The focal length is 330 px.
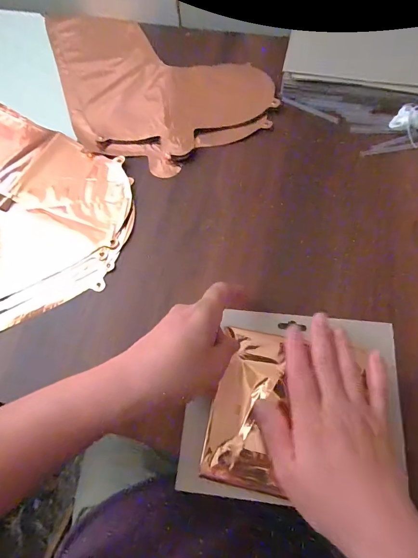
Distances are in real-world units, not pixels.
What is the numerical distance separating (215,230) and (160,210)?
0.070m

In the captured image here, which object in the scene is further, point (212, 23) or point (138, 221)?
point (212, 23)

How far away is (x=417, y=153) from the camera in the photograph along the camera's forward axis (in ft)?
1.305

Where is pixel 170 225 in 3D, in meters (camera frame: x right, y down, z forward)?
(-0.045, -0.062, 0.388)

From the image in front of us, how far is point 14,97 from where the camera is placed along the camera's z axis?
65.3 centimetres

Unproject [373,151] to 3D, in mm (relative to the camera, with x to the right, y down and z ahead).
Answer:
(204, -158, 410)

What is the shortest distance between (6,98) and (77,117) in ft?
1.026

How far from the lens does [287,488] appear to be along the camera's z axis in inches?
9.21

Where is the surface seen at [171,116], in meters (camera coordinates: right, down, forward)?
(-0.051, -0.221, 0.451)

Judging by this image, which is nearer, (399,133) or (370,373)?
(370,373)

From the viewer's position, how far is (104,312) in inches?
13.97

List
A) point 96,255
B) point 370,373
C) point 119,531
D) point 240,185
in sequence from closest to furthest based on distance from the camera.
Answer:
point 119,531 → point 370,373 → point 96,255 → point 240,185

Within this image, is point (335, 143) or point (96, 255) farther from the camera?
point (335, 143)

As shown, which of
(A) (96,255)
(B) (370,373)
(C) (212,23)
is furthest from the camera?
(C) (212,23)

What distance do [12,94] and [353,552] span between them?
0.842m

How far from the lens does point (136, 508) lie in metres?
0.221

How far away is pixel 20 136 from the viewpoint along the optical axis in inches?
17.42

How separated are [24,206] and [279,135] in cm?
32.8

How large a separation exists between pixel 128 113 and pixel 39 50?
14.35 inches

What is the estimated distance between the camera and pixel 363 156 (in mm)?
410

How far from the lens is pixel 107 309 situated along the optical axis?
0.355 meters

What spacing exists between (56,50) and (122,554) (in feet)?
2.092

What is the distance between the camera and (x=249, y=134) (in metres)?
0.426
